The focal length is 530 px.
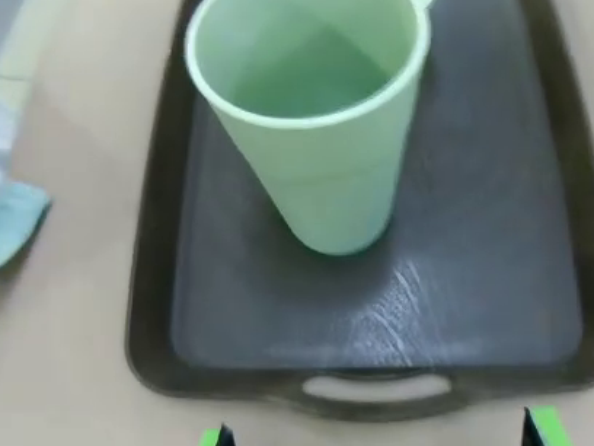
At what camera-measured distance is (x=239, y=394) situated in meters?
0.276

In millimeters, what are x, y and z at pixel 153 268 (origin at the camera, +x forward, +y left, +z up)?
(315, 88, -27)

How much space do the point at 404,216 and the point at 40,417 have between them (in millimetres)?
273

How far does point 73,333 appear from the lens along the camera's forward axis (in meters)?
0.326

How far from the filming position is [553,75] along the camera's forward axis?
0.336 meters

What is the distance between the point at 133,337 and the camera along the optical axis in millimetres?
291

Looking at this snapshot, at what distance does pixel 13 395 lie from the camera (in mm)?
315

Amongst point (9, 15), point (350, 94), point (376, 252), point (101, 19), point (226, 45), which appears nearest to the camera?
point (226, 45)

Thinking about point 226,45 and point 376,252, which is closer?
point 226,45

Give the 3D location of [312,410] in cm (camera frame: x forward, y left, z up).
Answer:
(26.1, -0.7, -9.6)

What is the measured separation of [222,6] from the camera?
200 millimetres

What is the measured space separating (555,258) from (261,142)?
0.213 metres

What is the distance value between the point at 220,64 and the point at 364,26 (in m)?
0.068

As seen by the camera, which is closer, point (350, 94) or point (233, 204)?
point (350, 94)

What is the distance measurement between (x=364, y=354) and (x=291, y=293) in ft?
0.186

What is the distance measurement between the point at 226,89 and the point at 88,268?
0.187 metres

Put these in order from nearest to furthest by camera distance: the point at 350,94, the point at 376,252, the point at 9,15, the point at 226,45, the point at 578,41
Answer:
the point at 226,45 < the point at 350,94 < the point at 376,252 < the point at 578,41 < the point at 9,15

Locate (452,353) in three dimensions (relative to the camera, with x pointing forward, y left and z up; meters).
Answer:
(0.286, -0.088, -0.074)

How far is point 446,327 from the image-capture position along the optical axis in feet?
0.960

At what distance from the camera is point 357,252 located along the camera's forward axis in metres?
0.317

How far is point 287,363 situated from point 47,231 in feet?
0.665

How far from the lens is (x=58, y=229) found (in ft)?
1.175
